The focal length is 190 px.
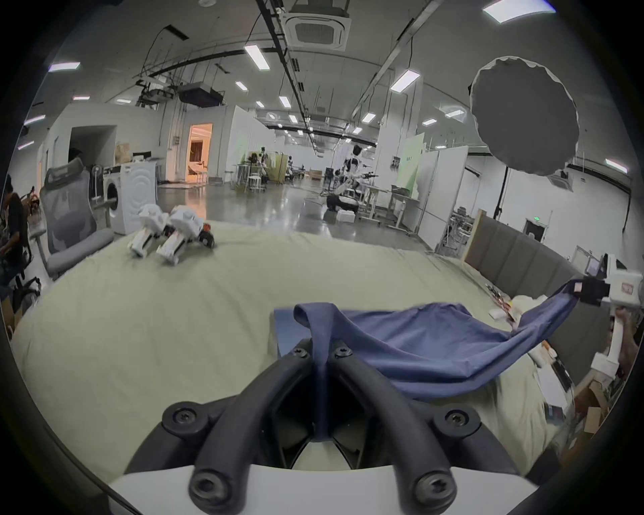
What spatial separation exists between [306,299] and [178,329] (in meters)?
0.32

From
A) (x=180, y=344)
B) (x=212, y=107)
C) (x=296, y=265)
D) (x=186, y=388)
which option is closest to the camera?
(x=186, y=388)

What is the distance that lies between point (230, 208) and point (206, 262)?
10.211 feet

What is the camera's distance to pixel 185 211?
528mm

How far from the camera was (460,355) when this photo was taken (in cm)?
33.1

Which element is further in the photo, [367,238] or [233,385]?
[367,238]

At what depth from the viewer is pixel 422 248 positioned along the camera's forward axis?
9.337 feet

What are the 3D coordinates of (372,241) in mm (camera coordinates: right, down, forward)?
(730, -240, 2702)

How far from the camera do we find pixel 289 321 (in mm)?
398

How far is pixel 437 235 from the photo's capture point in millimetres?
2639

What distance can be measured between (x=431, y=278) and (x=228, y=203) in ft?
12.60

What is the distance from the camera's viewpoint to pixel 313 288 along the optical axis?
1.799 feet

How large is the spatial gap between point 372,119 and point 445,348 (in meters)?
7.58

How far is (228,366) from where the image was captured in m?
0.27

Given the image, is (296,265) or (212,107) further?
(212,107)

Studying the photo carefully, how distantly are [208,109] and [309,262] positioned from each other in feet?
25.32

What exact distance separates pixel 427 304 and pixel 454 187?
263.7 centimetres

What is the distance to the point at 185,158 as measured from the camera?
16.724ft

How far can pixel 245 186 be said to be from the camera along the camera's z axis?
5.16m

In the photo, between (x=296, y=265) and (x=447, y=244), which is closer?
(x=296, y=265)

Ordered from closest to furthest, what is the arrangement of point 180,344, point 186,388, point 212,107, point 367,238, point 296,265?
point 186,388, point 180,344, point 296,265, point 367,238, point 212,107

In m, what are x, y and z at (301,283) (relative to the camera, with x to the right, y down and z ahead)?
(-0.063, 0.077, 0.560)

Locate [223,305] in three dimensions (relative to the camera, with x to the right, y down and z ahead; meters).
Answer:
(-0.236, 0.115, 0.407)
